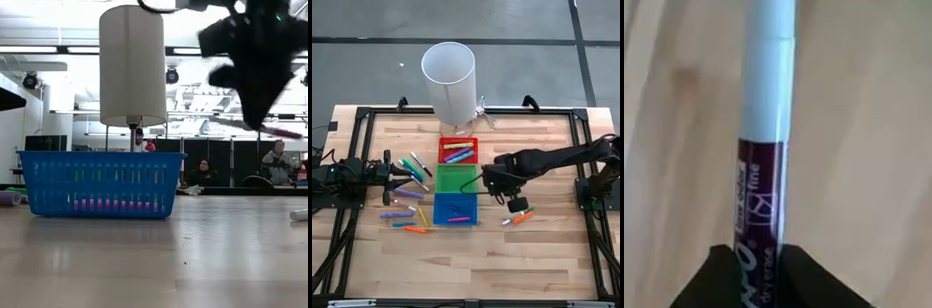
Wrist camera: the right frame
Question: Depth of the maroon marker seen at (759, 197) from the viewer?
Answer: 91 millimeters

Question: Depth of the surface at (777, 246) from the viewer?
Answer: 94 millimeters

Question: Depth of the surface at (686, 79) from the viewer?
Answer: 195 millimeters

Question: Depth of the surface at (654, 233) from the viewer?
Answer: 204 millimeters

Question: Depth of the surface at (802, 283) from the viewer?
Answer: 84 millimeters

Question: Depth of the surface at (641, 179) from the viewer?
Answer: 198 millimeters

